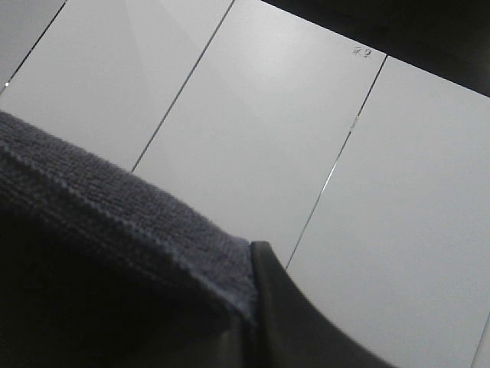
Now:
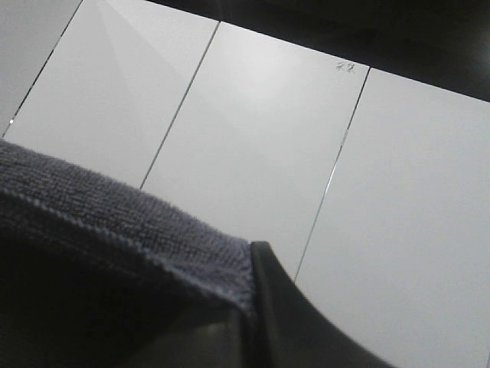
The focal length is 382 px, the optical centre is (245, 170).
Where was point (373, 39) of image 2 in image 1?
[383, 37]
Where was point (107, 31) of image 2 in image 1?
out of view
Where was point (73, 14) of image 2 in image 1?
out of view
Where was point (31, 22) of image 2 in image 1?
out of view
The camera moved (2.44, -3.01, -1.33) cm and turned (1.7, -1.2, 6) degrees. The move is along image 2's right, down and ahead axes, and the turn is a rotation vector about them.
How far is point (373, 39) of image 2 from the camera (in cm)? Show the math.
Same point in image 1: (383, 37)
Lens distortion: small
Corrected for the turn = (383, 37) rotated by (-1.7, 1.2, -6) degrees = (377, 35)
Disparity in x = 377 - 373 = 4 px, too small to triangulate
Estimated depth ≈ 273.3 cm
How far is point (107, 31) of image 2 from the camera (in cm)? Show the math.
Same point in image 1: out of view, so can't triangulate
Estimated depth ≈ 97.4 cm
